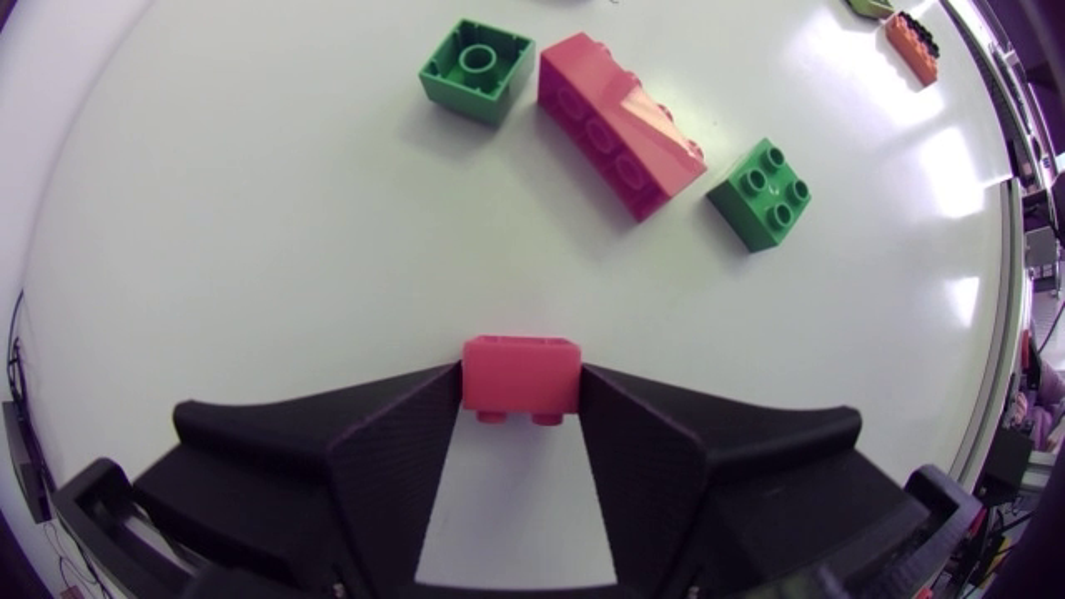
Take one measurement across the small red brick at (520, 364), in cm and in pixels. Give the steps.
Actual size ≈ 1.9 cm
Endpoints: (519, 414), (522, 337)
Size in pixels = √((522 - 519)² + (414 - 337)²) = 77 px
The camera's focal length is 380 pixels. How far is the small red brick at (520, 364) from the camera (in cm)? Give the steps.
Distance from the camera = focal length · actual size / size in pixels = 380 · 1.9 / 77 = 9.4 cm
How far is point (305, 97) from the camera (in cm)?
14.3
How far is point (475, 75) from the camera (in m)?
0.120
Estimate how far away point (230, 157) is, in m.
0.141
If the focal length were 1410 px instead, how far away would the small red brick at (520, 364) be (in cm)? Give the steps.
Distance from the camera = focal length · actual size / size in pixels = 1410 · 1.9 / 77 = 34.8 cm
